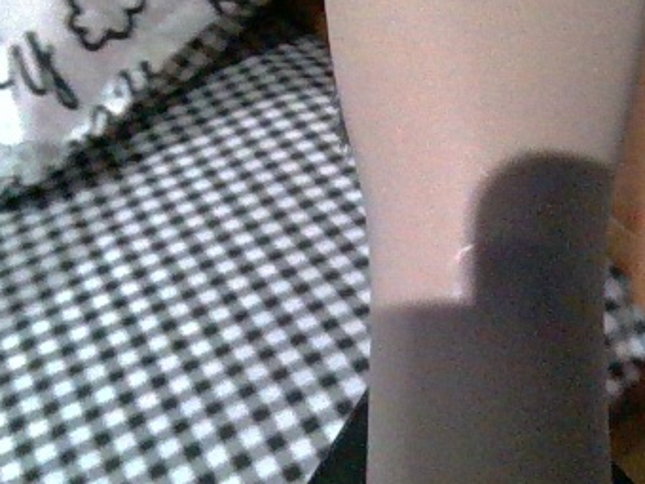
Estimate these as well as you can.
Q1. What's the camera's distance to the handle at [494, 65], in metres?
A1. about 0.072 metres

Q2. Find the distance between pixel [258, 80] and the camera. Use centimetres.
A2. about 61.2 centimetres

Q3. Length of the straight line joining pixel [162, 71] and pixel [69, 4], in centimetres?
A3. about 7.3 centimetres

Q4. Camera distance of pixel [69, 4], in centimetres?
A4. about 52.5 centimetres

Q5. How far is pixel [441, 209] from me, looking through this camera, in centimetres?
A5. about 7.2 centimetres

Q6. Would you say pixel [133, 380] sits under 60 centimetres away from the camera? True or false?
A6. true

